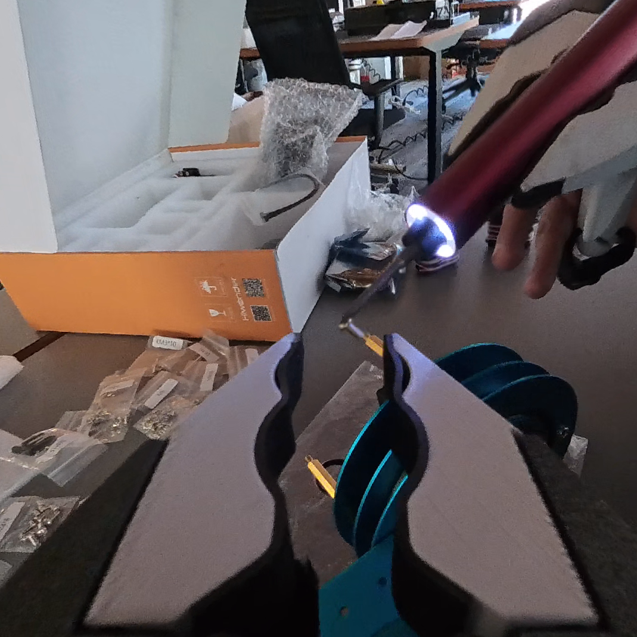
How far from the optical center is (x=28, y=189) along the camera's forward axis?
41.2 cm

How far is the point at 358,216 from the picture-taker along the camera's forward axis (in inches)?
22.28

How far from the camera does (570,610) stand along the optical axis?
0.057 metres

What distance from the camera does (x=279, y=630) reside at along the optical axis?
20.1 cm

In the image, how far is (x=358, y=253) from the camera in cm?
49.5

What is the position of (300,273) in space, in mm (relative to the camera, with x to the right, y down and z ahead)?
(-13, -35, 434)

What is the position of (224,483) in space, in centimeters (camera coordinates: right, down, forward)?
(-1.6, 2.9, 8.1)

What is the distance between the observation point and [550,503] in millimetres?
73

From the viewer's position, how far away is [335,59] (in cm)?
209.9

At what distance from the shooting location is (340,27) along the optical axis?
2.849 metres

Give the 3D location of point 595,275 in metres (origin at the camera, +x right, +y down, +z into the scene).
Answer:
(0.161, -0.022, 0.271)

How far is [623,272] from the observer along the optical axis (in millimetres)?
446
